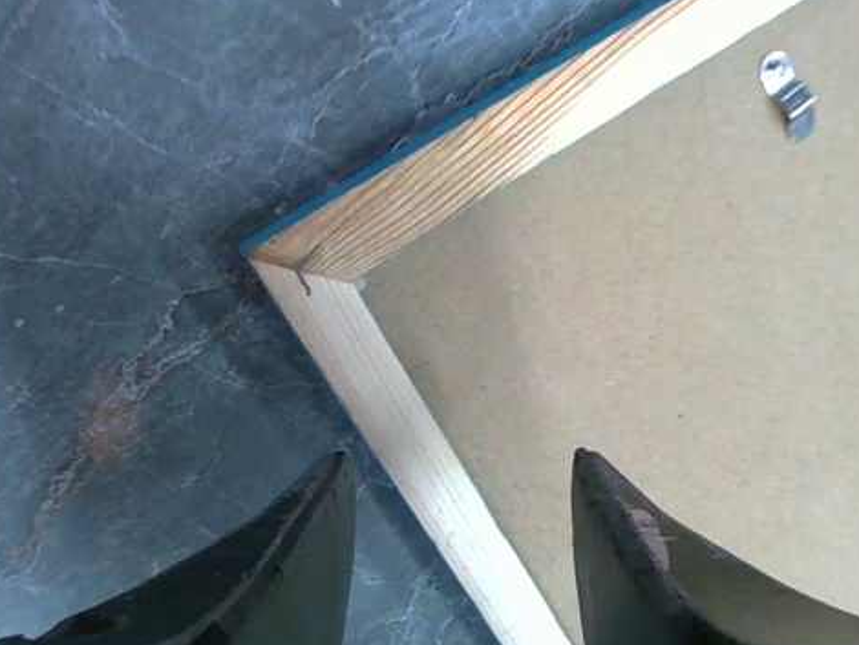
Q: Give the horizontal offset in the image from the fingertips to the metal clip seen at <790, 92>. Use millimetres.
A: Right by 80 millimetres.
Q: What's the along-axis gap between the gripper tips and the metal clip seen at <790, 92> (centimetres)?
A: 9.3 centimetres.
